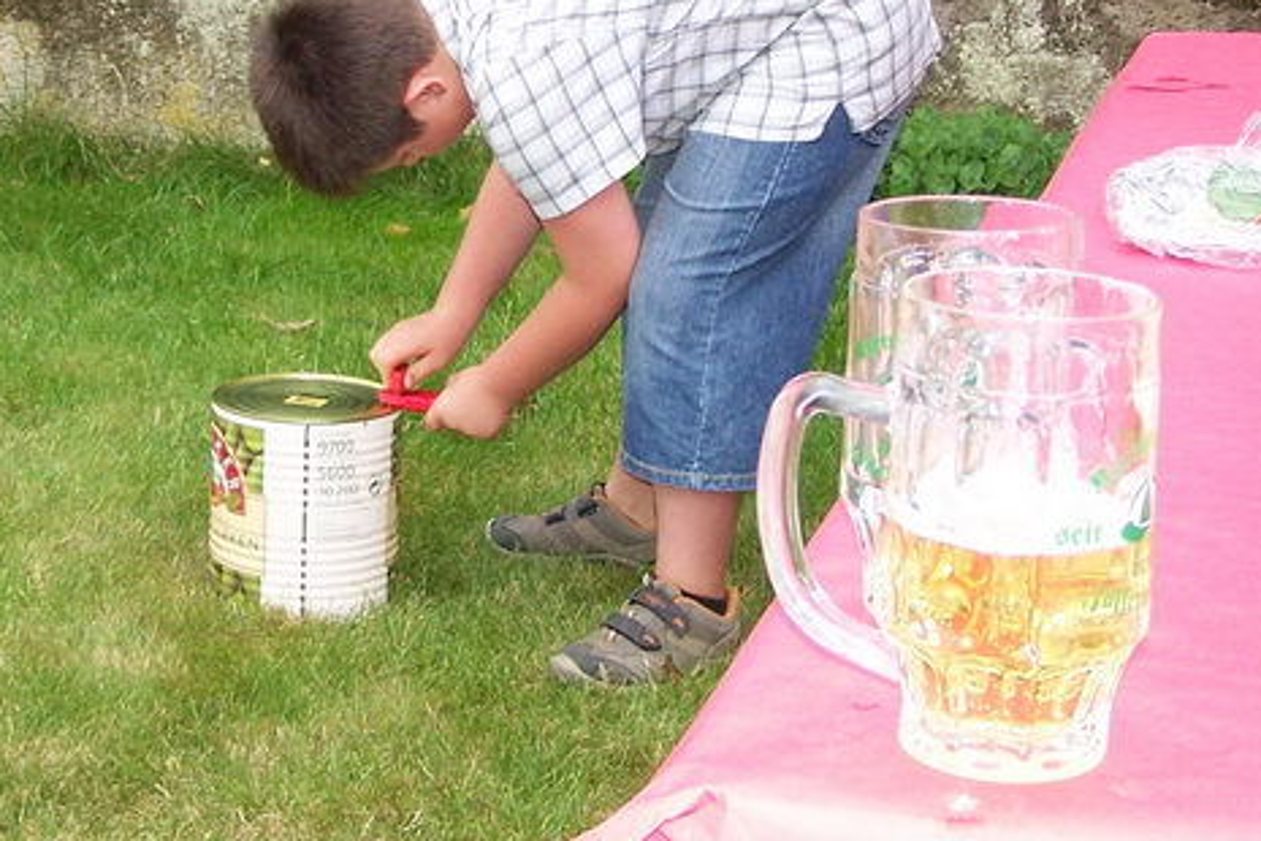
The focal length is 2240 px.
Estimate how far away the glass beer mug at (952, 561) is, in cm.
92.3
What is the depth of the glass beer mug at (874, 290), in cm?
152.8
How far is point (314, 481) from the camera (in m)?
3.172
